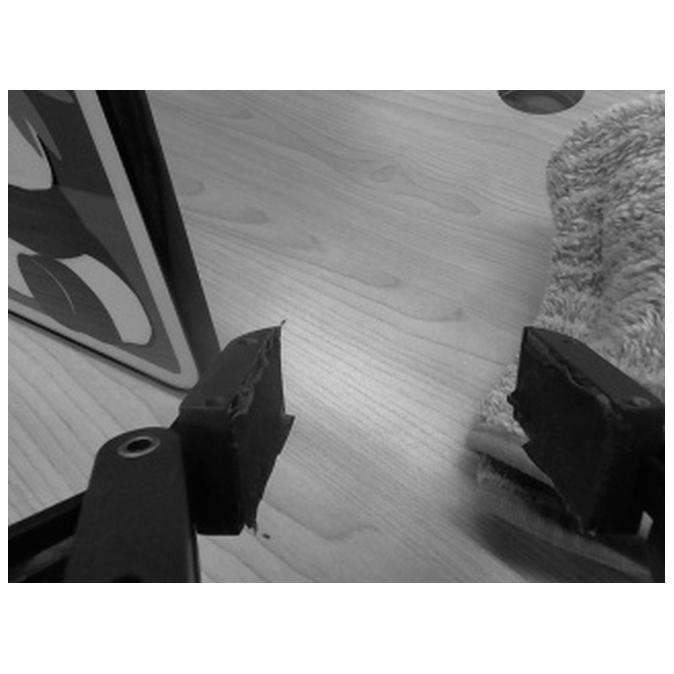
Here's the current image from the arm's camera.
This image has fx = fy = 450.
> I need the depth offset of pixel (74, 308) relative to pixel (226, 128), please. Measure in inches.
-3.6
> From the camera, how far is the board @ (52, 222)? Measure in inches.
6.3
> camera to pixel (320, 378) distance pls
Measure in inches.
7.6
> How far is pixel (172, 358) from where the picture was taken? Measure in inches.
7.2
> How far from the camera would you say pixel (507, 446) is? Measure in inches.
5.1
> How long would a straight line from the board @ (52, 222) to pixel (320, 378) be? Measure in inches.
4.5
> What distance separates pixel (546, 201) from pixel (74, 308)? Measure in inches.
8.9
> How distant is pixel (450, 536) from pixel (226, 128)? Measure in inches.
10.5
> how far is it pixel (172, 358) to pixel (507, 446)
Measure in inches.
5.1
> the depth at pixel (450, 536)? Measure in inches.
6.1
